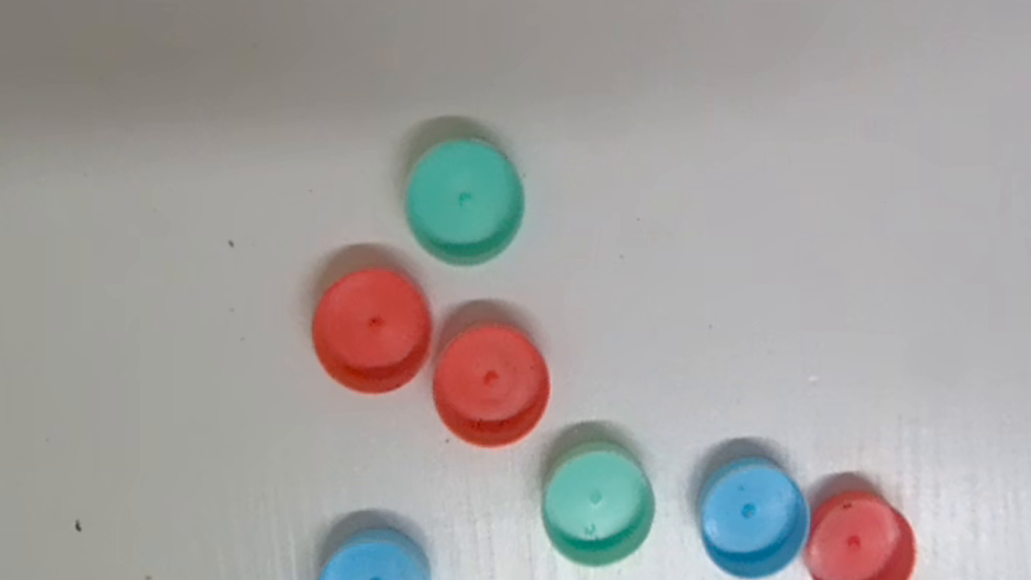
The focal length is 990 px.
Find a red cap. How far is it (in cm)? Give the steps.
Location: (370, 312)
Endpoints: (353, 273), (392, 389)
Apparent size = √((392 - 353)² + (389 - 273)²) = 122 px
True size ≈ 2.6 cm
Depth = focal length × true size / apparent size = 990 × 2.6 / 122 = 21.1 cm
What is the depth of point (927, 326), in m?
0.238
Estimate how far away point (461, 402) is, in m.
0.227
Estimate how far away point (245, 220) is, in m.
0.220
